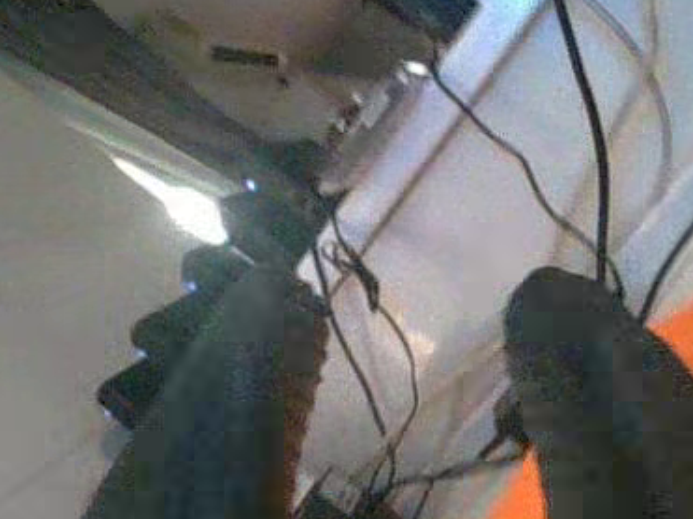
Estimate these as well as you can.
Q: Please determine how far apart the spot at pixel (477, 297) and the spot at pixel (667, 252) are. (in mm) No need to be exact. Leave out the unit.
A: 156
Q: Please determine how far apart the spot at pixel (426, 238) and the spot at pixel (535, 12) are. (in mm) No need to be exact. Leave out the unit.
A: 201
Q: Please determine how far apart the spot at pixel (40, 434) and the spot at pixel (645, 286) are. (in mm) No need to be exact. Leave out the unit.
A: 627
